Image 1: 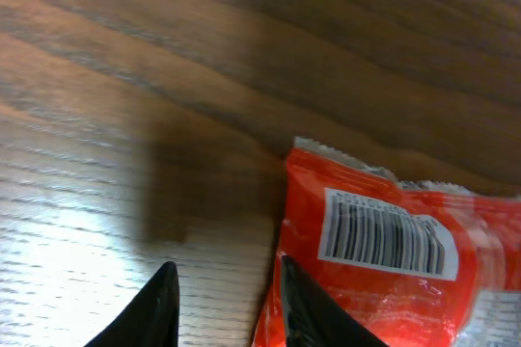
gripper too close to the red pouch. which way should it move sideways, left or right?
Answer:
left
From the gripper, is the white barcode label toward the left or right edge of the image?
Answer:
right
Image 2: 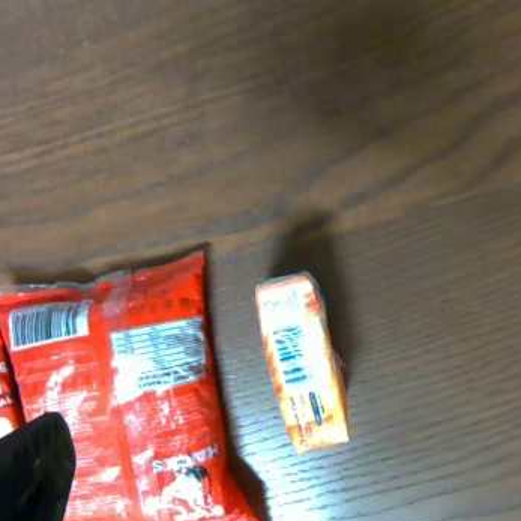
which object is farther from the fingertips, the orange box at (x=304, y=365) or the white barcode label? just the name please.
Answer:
white barcode label
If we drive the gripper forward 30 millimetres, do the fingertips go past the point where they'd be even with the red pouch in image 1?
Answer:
Yes
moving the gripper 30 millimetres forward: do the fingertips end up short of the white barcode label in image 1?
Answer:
No
